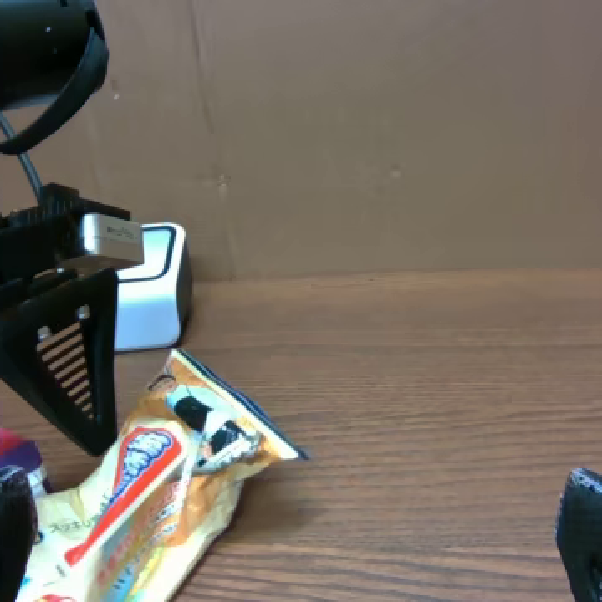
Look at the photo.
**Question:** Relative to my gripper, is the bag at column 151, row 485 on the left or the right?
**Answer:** Left

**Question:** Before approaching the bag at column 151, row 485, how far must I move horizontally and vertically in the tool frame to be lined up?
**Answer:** Left by 0.076 m, then down by 0.140 m

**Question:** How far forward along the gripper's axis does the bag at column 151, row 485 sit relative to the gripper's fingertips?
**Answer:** Roughly 0.149 m

